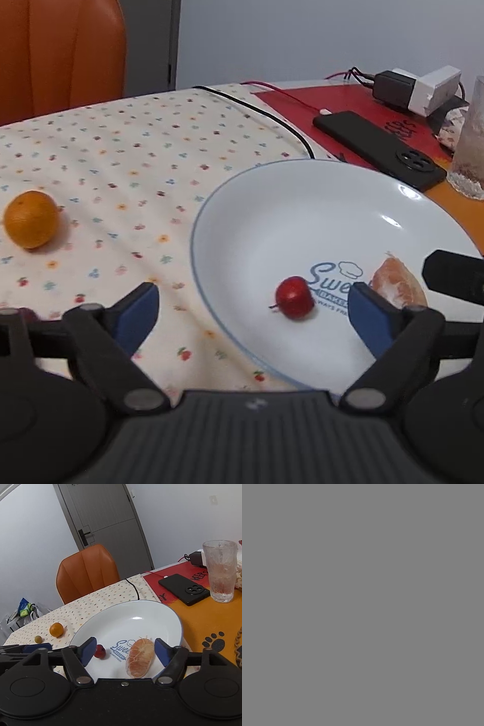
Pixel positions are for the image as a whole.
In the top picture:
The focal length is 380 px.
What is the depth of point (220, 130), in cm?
42.5
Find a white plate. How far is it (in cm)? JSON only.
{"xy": [240, 210], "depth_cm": 27.5}
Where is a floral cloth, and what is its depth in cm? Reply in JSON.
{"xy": [107, 144], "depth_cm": 37.1}
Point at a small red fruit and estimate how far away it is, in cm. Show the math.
Pixel: (294, 298)
Endpoints: (283, 314), (307, 282)
Apparent size = sqrt((307 - 283)^2 + (314 - 282)^2) = 40 px
True size ≈ 2.4 cm
Distance from the camera = focal length * true size / apparent size = 380 * 2.4 / 40 = 22.8 cm
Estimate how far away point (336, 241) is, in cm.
29.1
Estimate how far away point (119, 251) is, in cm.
25.6
